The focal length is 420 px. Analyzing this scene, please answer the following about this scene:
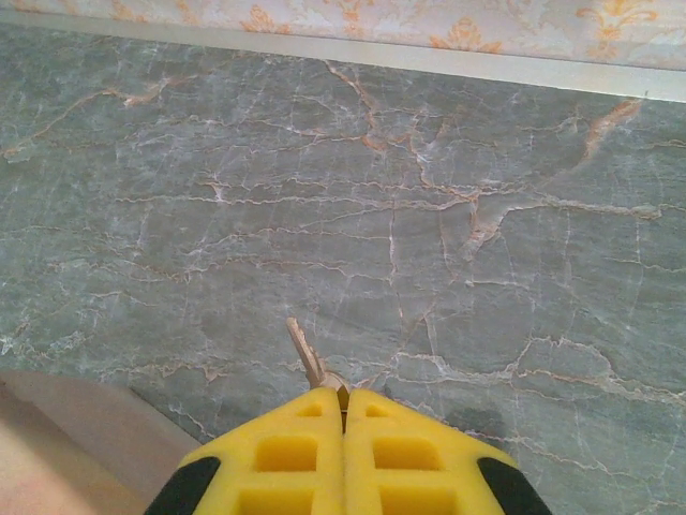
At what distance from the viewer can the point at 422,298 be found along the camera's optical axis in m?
0.18

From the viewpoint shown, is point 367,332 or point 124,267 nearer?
point 367,332

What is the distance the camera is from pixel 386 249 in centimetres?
18.9

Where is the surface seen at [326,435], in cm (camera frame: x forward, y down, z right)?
(7.1, 3.1, -0.4)

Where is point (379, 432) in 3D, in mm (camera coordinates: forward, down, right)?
(72, 31, 6)

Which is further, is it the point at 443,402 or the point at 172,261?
the point at 172,261

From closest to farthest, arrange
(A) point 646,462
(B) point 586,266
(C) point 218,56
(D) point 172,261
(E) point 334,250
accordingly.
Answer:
(A) point 646,462 < (B) point 586,266 < (E) point 334,250 < (D) point 172,261 < (C) point 218,56

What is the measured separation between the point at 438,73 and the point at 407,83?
17mm

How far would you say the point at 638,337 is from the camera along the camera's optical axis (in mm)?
151

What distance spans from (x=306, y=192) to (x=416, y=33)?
12.4 cm

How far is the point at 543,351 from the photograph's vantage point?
0.16 metres

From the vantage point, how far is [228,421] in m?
0.17

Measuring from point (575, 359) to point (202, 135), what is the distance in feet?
0.73

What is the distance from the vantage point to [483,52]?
24.0cm

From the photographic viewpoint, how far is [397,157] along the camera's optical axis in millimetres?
208

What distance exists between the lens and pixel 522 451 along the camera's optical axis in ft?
0.48

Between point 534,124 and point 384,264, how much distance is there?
0.10m

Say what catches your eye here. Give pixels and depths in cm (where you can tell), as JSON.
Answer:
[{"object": "key", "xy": [308, 350]}, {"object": "table", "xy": [450, 193], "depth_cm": 19.3}]
